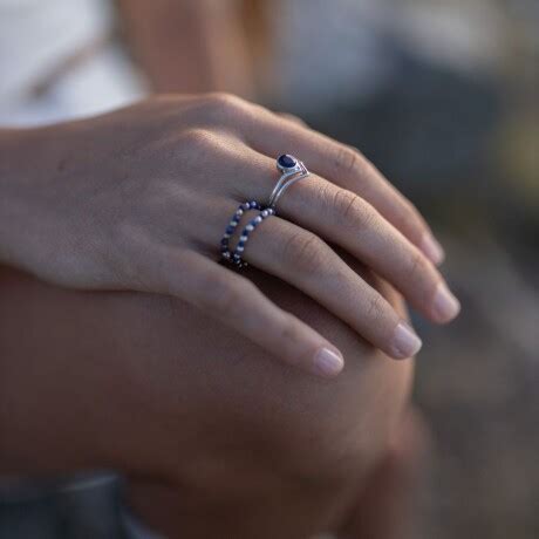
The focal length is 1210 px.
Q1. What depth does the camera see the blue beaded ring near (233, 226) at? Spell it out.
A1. Three hundred sixty-five millimetres

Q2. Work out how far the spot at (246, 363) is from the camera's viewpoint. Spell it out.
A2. Three hundred sixty-seven millimetres

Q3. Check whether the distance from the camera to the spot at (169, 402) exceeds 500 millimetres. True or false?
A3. False

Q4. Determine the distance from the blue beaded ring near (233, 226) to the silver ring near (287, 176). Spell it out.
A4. Twenty-six millimetres

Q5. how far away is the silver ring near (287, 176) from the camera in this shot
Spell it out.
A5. Three hundred seventy-eight millimetres

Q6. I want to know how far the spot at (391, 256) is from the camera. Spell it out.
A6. Three hundred eighty-three millimetres

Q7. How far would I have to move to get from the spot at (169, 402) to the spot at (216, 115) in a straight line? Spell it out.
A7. Ninety-five millimetres

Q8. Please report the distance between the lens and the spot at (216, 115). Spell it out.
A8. Three hundred ninety-seven millimetres

